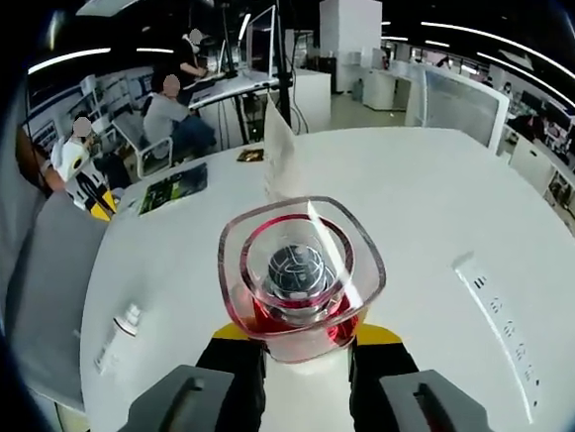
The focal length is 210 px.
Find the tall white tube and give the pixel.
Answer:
[277,162]

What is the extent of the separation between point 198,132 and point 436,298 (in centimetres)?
171.2

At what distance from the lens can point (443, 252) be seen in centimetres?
22.2

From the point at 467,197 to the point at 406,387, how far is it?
41.4cm

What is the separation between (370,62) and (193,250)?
380.5 cm

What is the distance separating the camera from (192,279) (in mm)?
233

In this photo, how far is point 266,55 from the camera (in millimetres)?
471

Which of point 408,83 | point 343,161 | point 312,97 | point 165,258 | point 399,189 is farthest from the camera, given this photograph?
point 408,83

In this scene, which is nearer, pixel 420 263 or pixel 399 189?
pixel 420 263

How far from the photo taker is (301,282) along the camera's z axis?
0.070 metres

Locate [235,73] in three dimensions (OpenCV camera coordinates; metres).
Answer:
(-0.384, -0.978, 1.170)

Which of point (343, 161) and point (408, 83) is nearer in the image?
point (343, 161)

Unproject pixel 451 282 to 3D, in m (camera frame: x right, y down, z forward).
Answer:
(0.200, 0.081, 0.189)

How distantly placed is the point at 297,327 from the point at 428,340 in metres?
0.184

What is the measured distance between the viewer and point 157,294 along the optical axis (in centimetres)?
21.9

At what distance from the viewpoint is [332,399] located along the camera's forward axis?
0.128 metres

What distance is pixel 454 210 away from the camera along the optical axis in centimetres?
27.4

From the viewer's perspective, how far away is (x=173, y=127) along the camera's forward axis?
4.349ft
